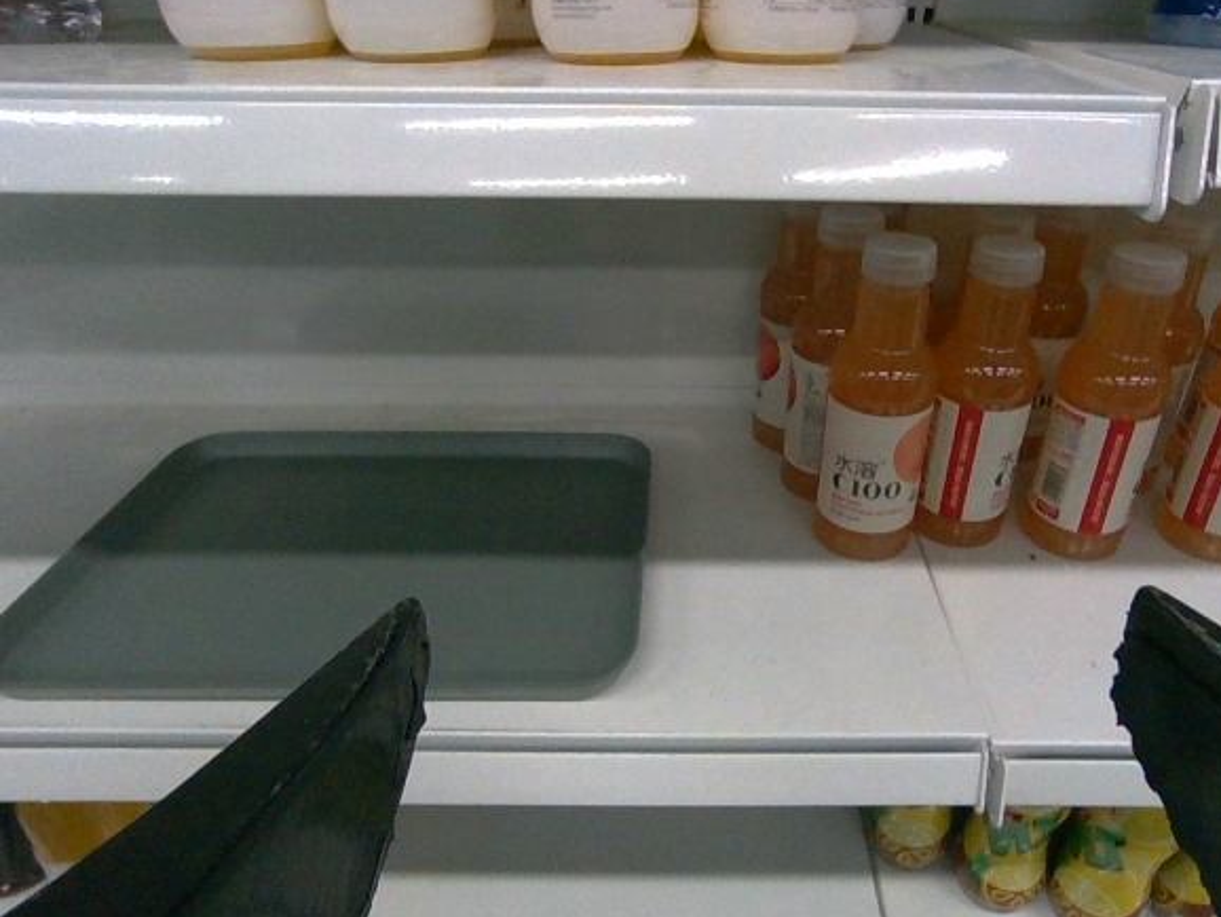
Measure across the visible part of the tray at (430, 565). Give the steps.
Physical span ≈ 35.1 cm
Edges: (53, 565), (641, 565)
Apparent span = 641 − 53 = 588 px
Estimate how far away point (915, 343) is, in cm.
47.6
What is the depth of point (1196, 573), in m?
0.53
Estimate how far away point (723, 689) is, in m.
0.43
